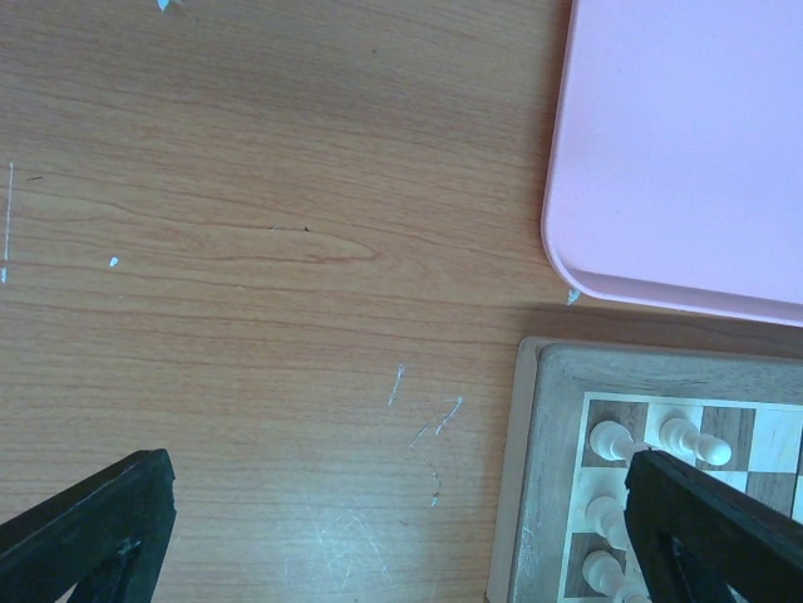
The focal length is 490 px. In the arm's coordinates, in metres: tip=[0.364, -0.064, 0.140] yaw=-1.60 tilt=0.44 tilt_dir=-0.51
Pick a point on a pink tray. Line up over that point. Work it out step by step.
Pink tray: pixel (673, 206)
Going straight down, the gripper lands at: (340, 369)
Gap right in the image ≈ 0.165 m
Gap up in the image ≈ 0.076 m
Image right, in the arm's axes = (cos(yaw), sin(yaw)) = (cos(-1.60), sin(-1.60)) = (-0.029, -1.000)
Image up, in the arm's axes = (-sin(yaw), cos(yaw)) = (1.000, -0.029)
Move = gap right × image right + gap up × image up = 0.165 × (-0.029, -1.000) + 0.076 × (1.000, -0.029) = (0.071, -0.167) m
Goal = tip + move = (0.364, -0.064) + (0.071, -0.167) = (0.435, -0.231) m
Distance to move = √(0.071² + (-0.167)²) = 0.181 m
Lined up before the move (within 0.02 m)? 0.181 ≥ 0.02, so no
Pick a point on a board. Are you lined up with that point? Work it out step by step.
Board: pixel (570, 386)
Going straight down, the gripper lands at: (340, 369)
Gap right in the image ≈ 0.097 m
Gap up in the image ≈ -0.007 m
Image right, in the arm's axes = (cos(yaw), sin(yaw)) = (cos(-1.60), sin(-1.60)) = (-0.029, -1.000)
Image up, in the arm's axes = (-sin(yaw), cos(yaw)) = (1.000, -0.029)
Move = gap right × image right + gap up × image up = 0.097 × (-0.029, -1.000) + (-0.007) × (1.000, -0.029) = (-0.010, -0.097) m
Goal = tip + move = (0.364, -0.064) + (-0.010, -0.097) = (0.354, -0.161) m
Distance to move = √((-0.010)² + (-0.097)²) = 0.098 m
Lined up (within 0.02 m)? 0.098 ≥ 0.02, so no
